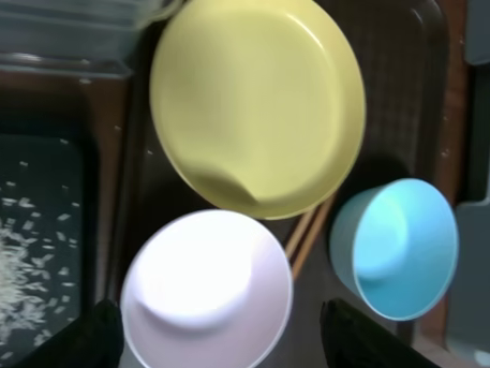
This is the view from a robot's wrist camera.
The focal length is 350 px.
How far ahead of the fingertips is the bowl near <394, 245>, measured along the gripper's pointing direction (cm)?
about 21.6 centimetres
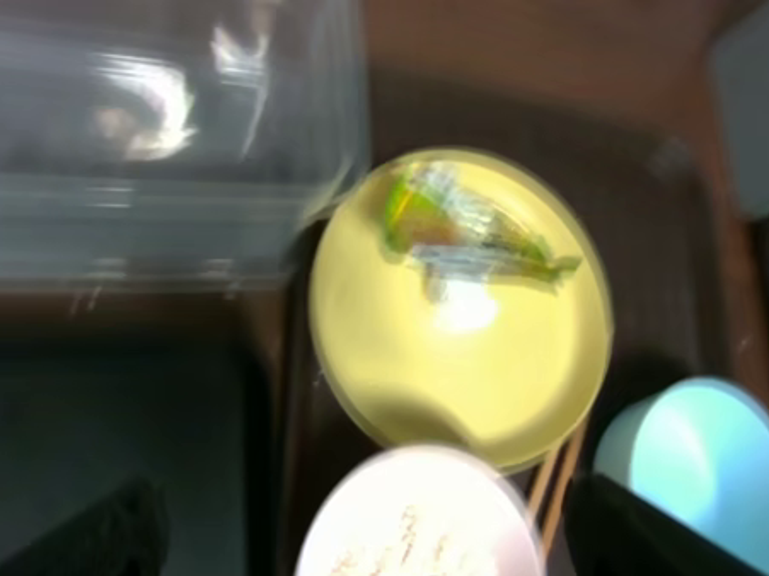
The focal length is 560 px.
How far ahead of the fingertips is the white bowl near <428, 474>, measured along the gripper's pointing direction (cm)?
about 14.2 centimetres
